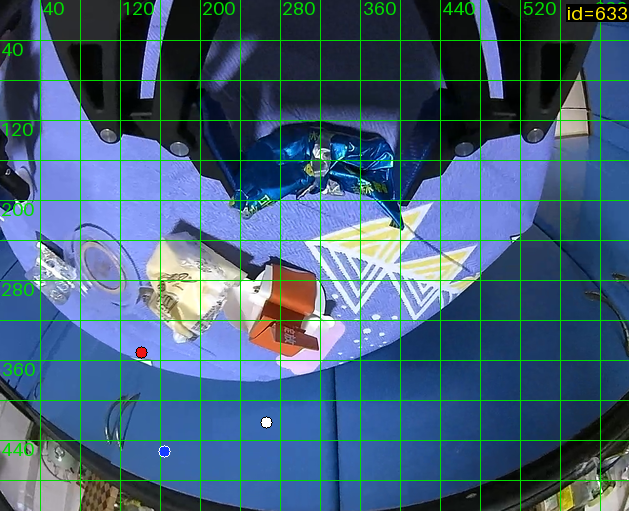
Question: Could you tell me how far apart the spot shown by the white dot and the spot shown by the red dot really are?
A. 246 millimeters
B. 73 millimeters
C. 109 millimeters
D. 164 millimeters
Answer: D

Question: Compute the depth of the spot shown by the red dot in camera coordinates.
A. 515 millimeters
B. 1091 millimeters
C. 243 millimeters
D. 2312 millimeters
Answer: C

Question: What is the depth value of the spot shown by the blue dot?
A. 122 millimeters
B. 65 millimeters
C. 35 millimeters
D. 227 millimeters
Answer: D

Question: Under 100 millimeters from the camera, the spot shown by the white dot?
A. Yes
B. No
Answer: B

